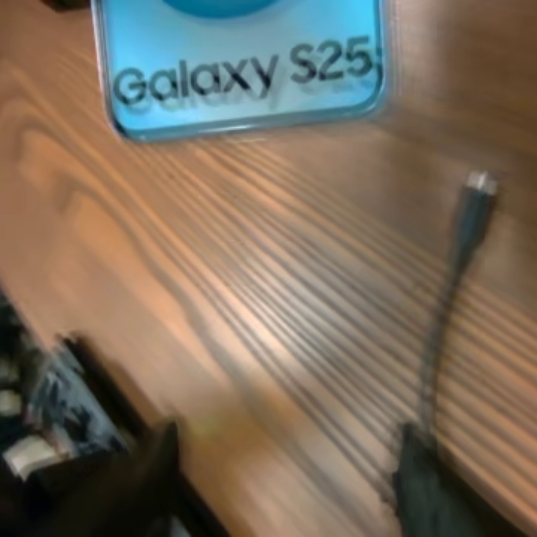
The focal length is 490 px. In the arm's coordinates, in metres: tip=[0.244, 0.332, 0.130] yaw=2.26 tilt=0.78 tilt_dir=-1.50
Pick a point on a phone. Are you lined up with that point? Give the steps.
Phone: pixel (215, 66)
Spot straight below the gripper: (499, 348)
Gap right in the picture ~ -0.025 m
Gap up in the picture ~ 0.081 m
Picture right, in the arm's axes = (cos(yaw), sin(yaw)) = (cos(2.26), sin(2.26)) = (-0.636, 0.772)
Picture up, in the arm's axes = (-sin(yaw), cos(yaw)) = (-0.772, -0.636)
Move = gap right * picture right + gap up * picture up = -0.025 * (-0.636, 0.772) + 0.081 * (-0.772, -0.636) = (-0.047, -0.071) m
Goal = tip + move = (0.244, 0.332) + (-0.047, -0.071) = (0.197, 0.261) m
Distance to move = sqrt((-0.047)**2 + (-0.071)**2) = 0.085 m
Lined up (within 0.02 m)? 0.085 >= 0.02, so no
